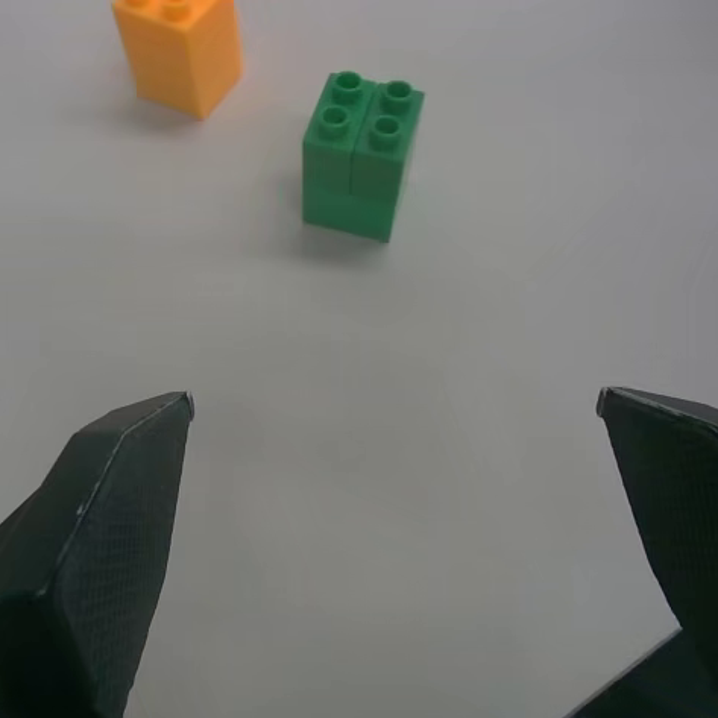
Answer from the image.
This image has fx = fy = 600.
The actual length of the green cube located at 360,155 is close to 4.7cm.
The real-world width of the green cube located at 360,155 is close to 3.0cm.
Of the green cube located at 360,155 and the orange-yellow cube located at 178,55, the one nearer the lens is the green cube.
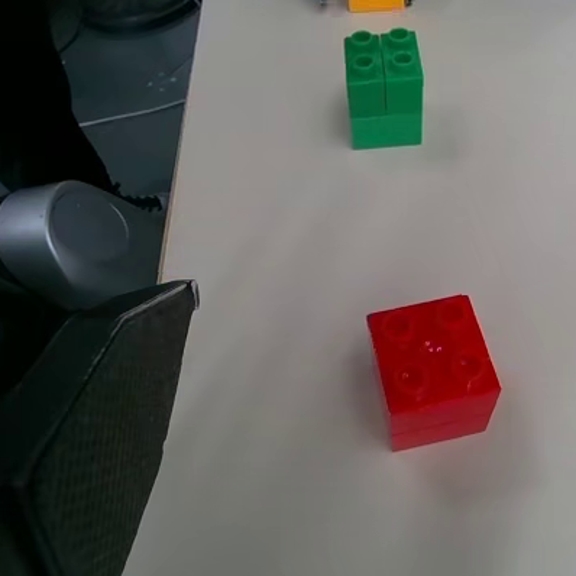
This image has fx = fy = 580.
The real-world width of the red cube is close to 2.9cm.
